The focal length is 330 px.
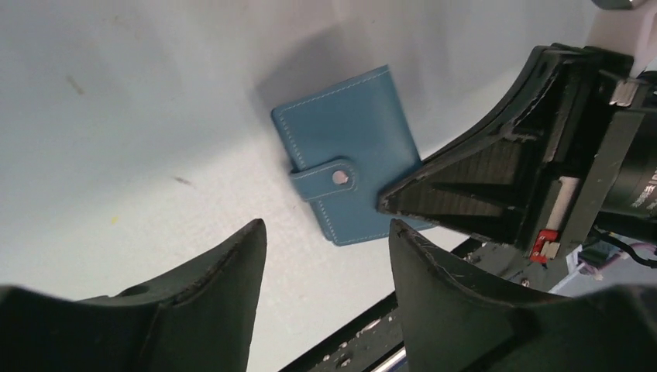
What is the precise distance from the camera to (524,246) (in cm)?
17.3

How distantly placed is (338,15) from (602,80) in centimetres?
14.9

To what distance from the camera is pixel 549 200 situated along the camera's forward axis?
0.517ft

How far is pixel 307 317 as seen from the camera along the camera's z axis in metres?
0.261

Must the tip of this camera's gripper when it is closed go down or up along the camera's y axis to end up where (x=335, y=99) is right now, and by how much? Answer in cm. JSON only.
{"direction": "up", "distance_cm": 6.8}

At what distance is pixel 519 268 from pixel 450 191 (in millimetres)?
219

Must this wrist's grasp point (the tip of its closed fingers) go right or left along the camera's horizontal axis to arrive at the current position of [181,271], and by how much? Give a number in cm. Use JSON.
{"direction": "left", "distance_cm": 3.8}

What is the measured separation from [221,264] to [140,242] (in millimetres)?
136

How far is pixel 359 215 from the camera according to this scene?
0.222 meters

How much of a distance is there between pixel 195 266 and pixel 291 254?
0.153 metres

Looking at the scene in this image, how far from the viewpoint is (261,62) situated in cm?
20.3

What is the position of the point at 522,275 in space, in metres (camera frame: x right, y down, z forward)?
(0.206, 0.094, 0.353)

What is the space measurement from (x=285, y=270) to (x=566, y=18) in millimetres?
330

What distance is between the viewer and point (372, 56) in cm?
23.2

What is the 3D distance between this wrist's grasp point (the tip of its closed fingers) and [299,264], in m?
0.108

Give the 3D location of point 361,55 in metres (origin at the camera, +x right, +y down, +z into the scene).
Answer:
(0.022, -0.091, 0.228)

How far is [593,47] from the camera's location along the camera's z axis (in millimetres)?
159

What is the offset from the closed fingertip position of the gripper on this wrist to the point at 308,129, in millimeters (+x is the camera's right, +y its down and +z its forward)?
(-11, -53, 51)

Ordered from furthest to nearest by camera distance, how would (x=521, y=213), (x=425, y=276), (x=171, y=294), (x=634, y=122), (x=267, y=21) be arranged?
(x=267, y=21) > (x=521, y=213) > (x=634, y=122) > (x=425, y=276) > (x=171, y=294)

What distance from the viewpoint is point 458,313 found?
0.224ft

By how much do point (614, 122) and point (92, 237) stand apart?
0.864ft

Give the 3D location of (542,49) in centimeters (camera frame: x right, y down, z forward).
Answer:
(10.6, -6.9, 16.5)

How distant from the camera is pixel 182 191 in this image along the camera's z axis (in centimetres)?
20.2

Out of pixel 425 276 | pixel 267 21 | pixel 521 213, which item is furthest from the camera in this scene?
pixel 267 21

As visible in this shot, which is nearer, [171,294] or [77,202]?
[171,294]

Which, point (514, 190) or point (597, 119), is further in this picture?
point (514, 190)

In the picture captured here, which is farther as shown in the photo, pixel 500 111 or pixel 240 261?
pixel 500 111
